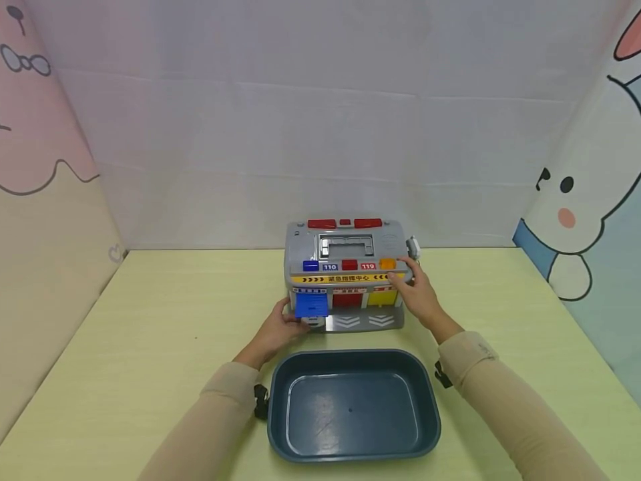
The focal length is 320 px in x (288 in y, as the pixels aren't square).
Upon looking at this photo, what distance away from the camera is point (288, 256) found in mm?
598

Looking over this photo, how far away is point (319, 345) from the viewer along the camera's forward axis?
23.34 inches

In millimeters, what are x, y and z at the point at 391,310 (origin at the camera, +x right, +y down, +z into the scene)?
(143, 156, 638)

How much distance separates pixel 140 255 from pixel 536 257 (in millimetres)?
945

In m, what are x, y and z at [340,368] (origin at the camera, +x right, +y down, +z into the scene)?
(0.033, 0.237, 0.531)

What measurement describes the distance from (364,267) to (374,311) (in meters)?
0.120

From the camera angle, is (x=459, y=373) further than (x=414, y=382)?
No

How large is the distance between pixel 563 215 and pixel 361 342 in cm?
51.8

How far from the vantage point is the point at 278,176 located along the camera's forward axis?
2.272ft

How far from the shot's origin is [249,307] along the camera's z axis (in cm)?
67.8

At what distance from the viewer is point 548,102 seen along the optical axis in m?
0.609

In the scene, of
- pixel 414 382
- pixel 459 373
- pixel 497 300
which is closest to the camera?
pixel 459 373

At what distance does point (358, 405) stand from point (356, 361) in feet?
0.241

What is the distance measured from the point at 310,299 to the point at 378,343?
0.169 meters

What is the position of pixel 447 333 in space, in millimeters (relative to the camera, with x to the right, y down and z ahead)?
(196, 157, 481)

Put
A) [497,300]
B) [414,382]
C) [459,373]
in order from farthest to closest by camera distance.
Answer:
[497,300] > [414,382] > [459,373]

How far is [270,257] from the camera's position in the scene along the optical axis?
79.6 centimetres

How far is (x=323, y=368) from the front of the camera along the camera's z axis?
0.535 m

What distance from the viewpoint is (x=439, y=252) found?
0.839m

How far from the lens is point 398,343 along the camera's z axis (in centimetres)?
59.7

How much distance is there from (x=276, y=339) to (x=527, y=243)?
652mm
